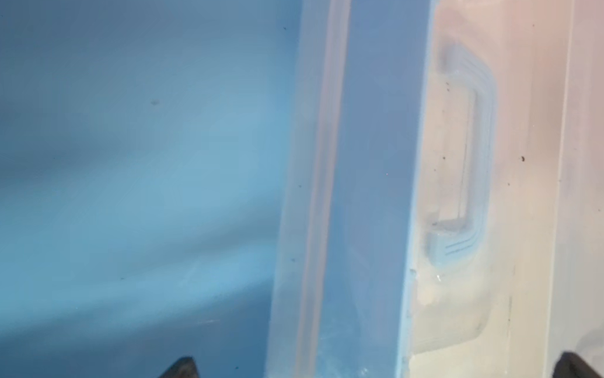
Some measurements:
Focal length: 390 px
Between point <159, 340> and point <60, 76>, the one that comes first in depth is point <60, 76>.
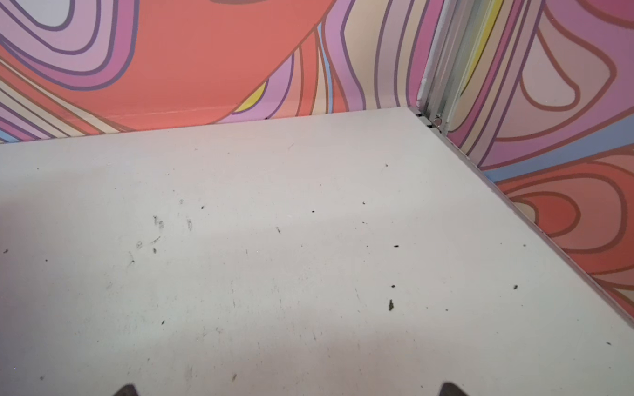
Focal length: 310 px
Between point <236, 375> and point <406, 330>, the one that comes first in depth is point <236, 375>.
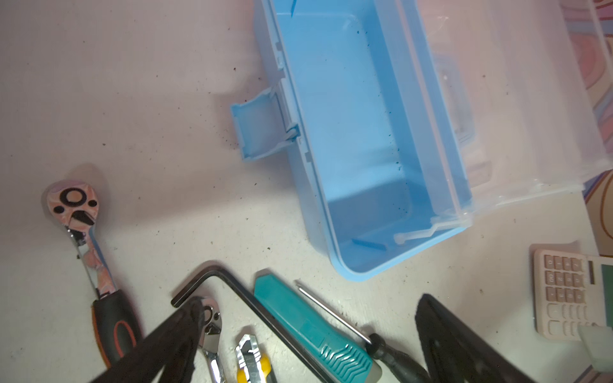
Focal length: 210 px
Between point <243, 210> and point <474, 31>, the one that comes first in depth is point <243, 210>.
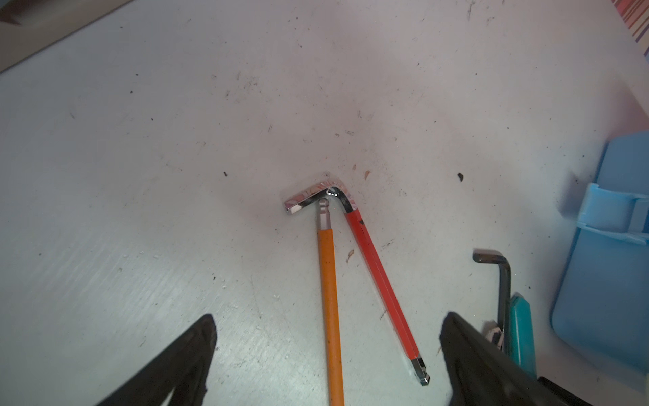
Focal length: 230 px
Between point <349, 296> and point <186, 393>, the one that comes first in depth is point <186, 393>.
